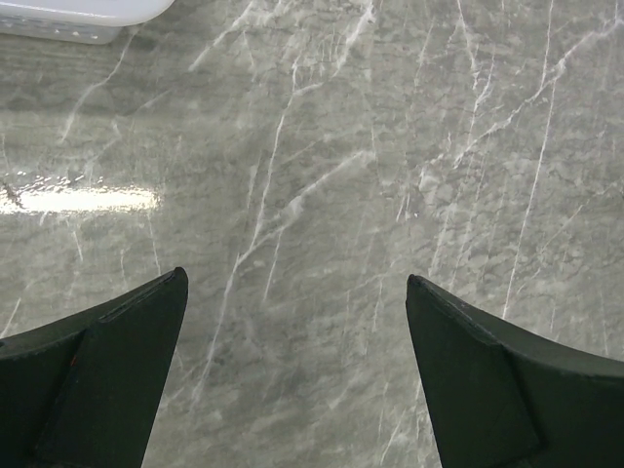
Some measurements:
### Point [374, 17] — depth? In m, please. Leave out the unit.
0.350

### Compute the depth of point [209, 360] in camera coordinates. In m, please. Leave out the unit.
0.285

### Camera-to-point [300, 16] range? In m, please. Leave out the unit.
0.321

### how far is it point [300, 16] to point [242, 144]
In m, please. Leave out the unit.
0.126

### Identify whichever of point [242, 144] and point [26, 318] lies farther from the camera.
point [242, 144]

